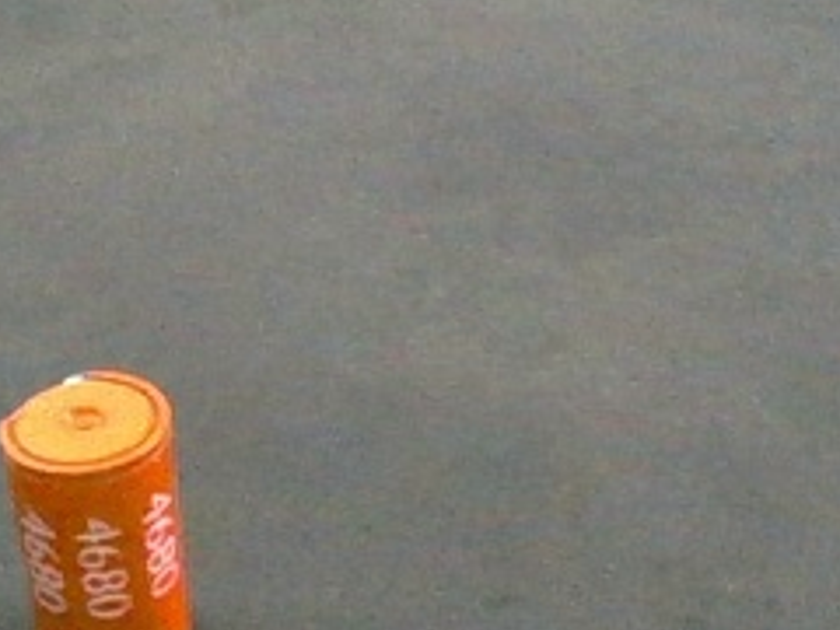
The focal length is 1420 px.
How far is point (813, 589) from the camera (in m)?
0.447
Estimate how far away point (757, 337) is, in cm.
59.0
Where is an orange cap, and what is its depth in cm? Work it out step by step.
Position in the image: (96, 530)
Opposite edges: (21, 548), (179, 518)
Size in pixels = √((179 - 21)² + (548 - 518)²) = 161 px
Actual size ≈ 4.2 cm
Depth = focal length · actual size / size in pixels = 1420 · 4.2 / 161 = 37.0 cm
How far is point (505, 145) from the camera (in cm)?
77.2
